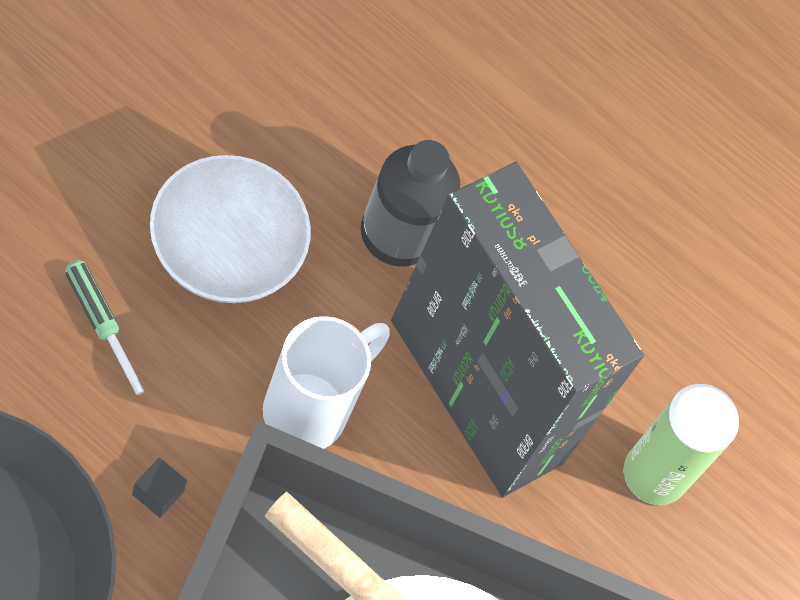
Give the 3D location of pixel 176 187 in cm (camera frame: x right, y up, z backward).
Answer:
(-17.5, 8.8, -179.7)

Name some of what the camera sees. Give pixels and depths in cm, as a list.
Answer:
- mug (321, 371): 176.6 cm
- screwdriver (99, 314): 175.0 cm

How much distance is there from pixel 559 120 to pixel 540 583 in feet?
1.350

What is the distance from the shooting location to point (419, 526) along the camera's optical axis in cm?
170.4

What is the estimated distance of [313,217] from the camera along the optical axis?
1.834m

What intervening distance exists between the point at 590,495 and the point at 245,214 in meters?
0.350

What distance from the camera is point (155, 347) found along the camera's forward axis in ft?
5.795

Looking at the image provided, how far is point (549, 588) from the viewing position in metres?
1.716

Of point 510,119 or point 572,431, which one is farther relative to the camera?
point 510,119

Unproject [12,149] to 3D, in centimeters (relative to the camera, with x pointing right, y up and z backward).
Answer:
(-30.5, 11.9, -181.0)

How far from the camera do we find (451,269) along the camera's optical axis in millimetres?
1656

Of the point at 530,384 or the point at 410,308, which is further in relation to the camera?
the point at 410,308

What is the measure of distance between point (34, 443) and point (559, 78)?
552 mm

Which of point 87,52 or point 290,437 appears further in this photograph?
point 87,52

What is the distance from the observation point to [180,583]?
5.567ft

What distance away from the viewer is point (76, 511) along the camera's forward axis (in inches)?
66.20

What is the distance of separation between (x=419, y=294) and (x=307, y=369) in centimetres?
10.9

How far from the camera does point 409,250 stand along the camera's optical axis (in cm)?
180.3
